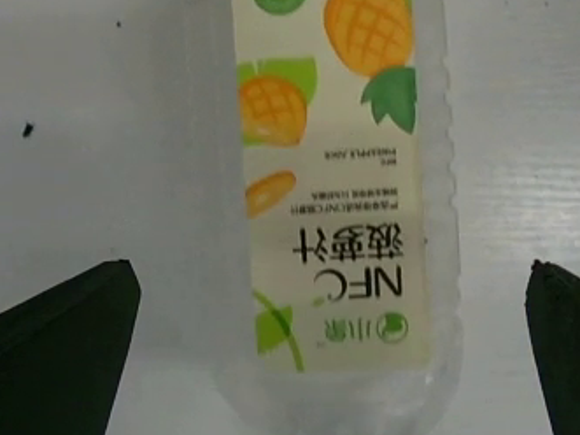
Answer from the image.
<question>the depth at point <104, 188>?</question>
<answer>around 11.3 inches</answer>
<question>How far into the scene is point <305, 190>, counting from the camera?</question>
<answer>around 7.7 inches</answer>
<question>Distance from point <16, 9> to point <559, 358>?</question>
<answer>around 10.0 inches</answer>
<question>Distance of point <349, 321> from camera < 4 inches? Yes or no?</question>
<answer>no</answer>
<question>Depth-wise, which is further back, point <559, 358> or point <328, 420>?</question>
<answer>point <328, 420></answer>
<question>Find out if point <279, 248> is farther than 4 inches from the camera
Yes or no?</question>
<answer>yes</answer>
